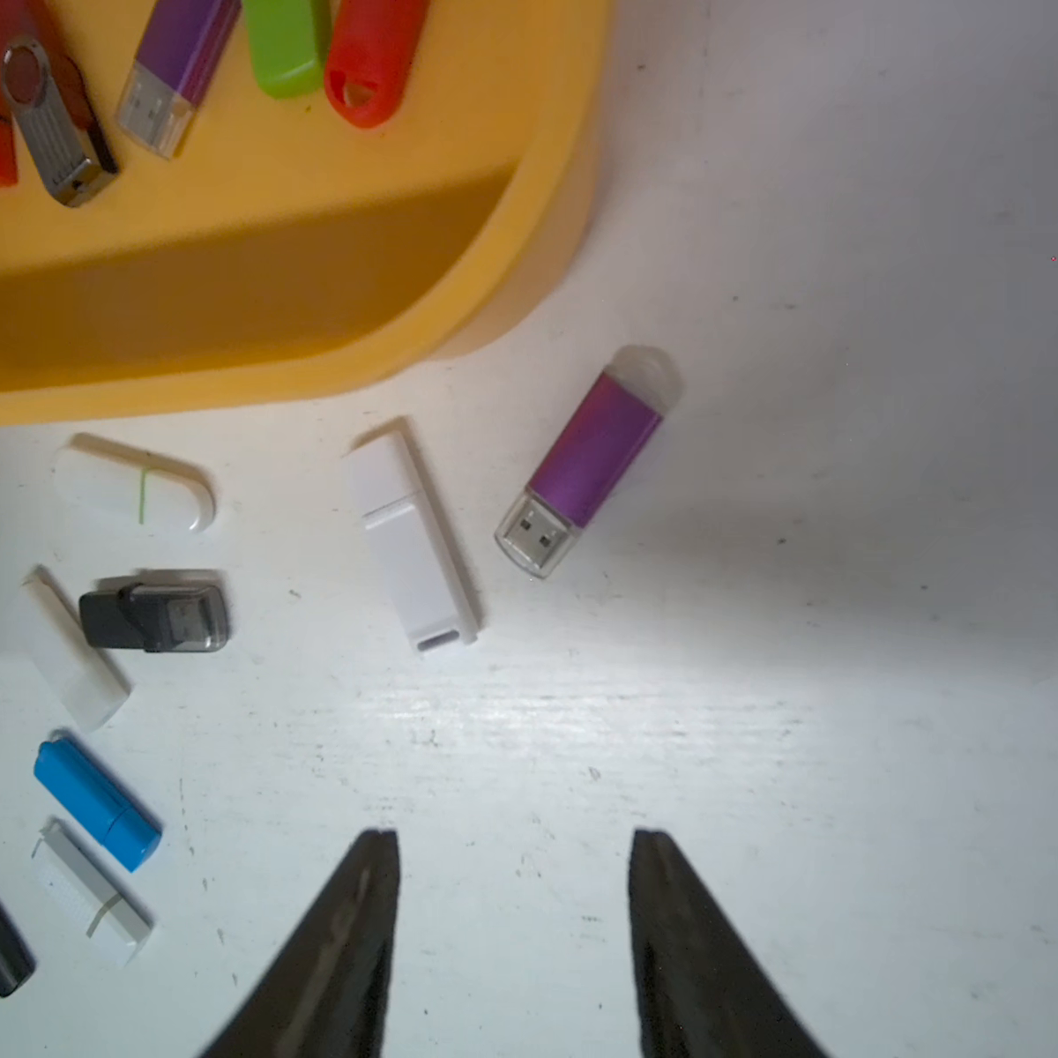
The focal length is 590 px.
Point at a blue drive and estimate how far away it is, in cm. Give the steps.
Location: (64, 769)
Endpoints: (41, 745), (147, 856)
Size in pixels = sqrt((147 - 41)**2 + (856 - 745)**2) = 153 px
True size ~ 5.2 cm
Distance = focal length * true size / size in pixels = 590 * 5.2 / 153 = 20.1 cm
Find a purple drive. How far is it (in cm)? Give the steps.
Location: (170, 104)
Endpoints: (136, 51), (209, 82)
Size in pixels = sqrt((209 - 136)**2 + (82 - 51)**2) = 79 px
True size ~ 1.9 cm
Distance = focal length * true size / size in pixels = 590 * 1.9 / 79 = 14.2 cm
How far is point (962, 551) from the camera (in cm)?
12.5
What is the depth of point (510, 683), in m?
0.16
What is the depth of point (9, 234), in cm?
18.0
